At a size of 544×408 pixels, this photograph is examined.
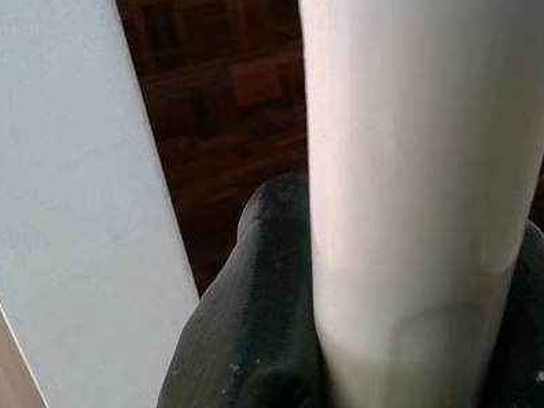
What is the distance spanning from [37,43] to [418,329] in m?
0.412

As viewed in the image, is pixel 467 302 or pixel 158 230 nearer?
pixel 467 302

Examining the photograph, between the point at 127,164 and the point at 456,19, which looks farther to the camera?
the point at 127,164

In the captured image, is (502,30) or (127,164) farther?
(127,164)

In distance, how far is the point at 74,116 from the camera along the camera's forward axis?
434 mm

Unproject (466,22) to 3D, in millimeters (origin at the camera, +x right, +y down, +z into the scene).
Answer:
(20, -19, 55)

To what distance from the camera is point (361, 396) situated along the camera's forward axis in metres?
0.062

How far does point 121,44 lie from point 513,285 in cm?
41.6

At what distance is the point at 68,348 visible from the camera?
0.497 metres

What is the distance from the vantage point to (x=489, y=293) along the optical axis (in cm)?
5.6

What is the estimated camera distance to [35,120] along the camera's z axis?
0.424 m

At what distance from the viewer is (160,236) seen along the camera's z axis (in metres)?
0.498

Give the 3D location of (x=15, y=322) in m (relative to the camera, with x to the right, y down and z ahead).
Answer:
(-0.197, 0.091, 0.471)

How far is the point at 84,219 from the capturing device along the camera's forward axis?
18.29 inches

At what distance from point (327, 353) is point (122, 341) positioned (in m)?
0.485

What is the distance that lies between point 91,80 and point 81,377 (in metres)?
0.253

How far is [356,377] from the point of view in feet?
0.202

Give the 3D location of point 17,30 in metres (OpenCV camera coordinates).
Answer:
(-0.173, -0.119, 0.399)

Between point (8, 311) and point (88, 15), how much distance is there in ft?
0.768

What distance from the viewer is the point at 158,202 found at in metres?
0.486

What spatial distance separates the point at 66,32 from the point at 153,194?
142mm
